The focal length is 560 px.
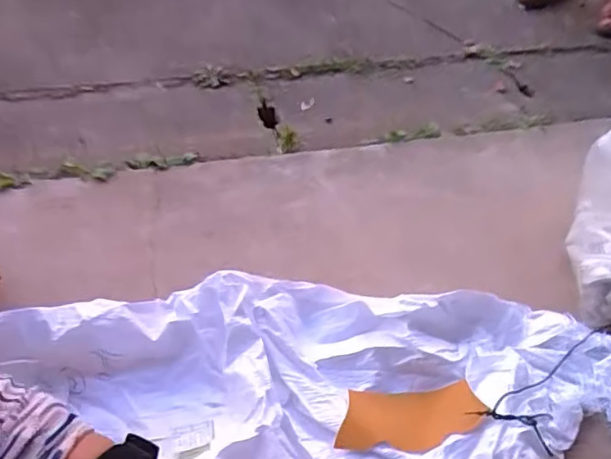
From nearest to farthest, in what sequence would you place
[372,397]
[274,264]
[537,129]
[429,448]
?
[429,448] → [372,397] → [274,264] → [537,129]

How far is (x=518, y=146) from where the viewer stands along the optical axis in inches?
59.02

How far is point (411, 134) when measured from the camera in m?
1.534

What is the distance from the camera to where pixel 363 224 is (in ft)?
4.064

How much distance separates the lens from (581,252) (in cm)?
113.5

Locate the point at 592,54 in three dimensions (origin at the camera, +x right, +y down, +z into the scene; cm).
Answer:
(101.8, -59.9, 207.7)

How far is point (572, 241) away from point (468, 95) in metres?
0.682

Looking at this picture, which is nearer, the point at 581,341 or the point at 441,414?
the point at 441,414

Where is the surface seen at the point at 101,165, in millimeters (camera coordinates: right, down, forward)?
(-482, -141, 1388)

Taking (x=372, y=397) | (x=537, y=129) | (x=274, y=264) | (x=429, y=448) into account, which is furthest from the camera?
(x=537, y=129)

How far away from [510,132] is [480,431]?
1.009 meters

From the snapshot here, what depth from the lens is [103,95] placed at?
5.562 feet

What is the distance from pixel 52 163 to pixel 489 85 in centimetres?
130.8

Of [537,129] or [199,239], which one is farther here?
[537,129]

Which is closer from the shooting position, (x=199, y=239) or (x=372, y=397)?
(x=372, y=397)

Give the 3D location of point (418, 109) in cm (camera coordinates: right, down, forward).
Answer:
(33.9, -34.0, 172.7)

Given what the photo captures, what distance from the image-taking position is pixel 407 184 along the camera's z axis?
1.323 metres

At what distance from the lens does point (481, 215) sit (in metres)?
1.199

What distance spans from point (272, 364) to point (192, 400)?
0.148 m

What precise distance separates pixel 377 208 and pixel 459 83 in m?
0.722

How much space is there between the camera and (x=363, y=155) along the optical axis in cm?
145.6

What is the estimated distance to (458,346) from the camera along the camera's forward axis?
97.5cm

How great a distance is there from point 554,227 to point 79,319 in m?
0.933
